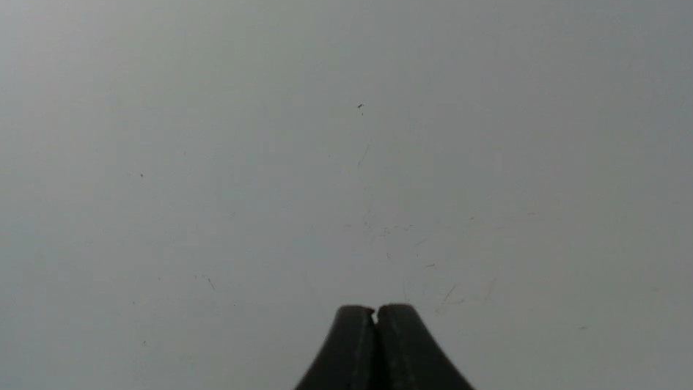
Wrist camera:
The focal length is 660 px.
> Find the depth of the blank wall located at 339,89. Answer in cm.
The depth is 63.0 cm.
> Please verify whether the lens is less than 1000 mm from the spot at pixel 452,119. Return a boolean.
true
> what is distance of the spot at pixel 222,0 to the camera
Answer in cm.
65.3 cm.
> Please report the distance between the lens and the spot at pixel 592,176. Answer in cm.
56.9 cm from the camera.
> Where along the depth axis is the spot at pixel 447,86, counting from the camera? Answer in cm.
It's 59.5 cm away.
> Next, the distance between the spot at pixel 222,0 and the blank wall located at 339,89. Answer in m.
Looks like 0.149 m.
